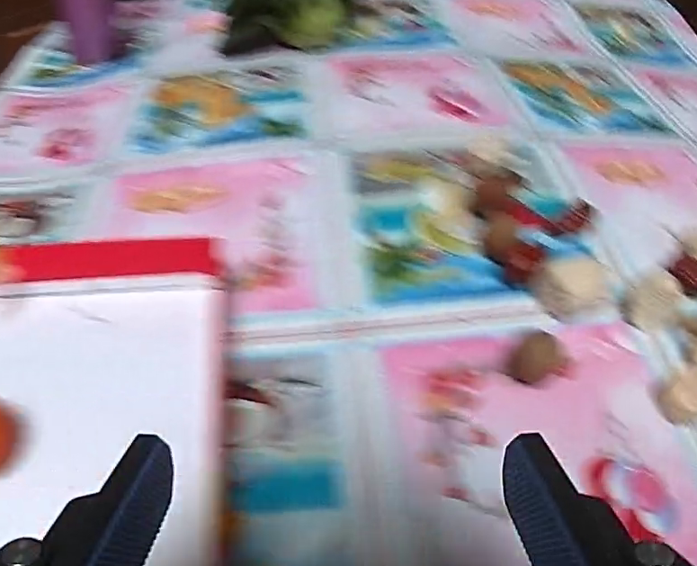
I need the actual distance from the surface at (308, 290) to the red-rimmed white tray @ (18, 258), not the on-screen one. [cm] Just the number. 13.8
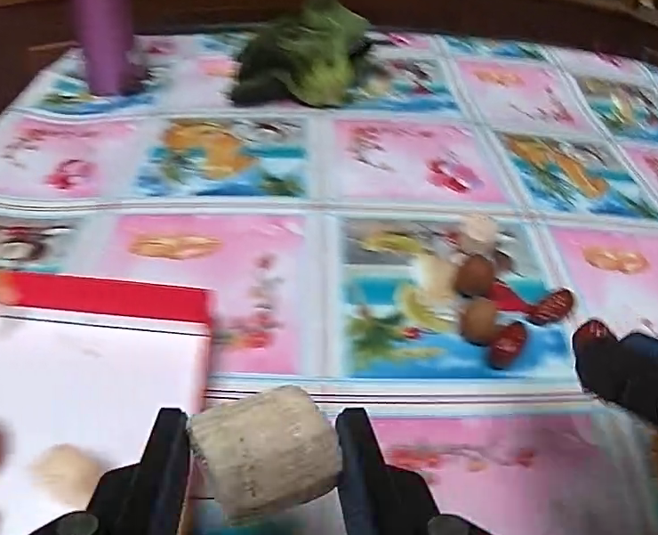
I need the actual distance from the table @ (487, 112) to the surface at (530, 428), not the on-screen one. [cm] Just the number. 33.9
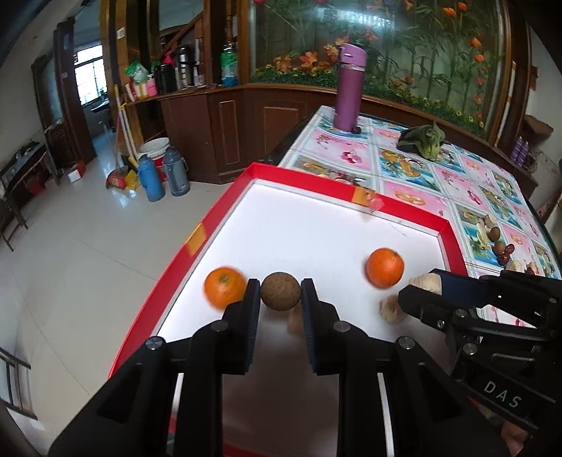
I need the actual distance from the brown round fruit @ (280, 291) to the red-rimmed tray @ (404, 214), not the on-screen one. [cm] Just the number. 19.1
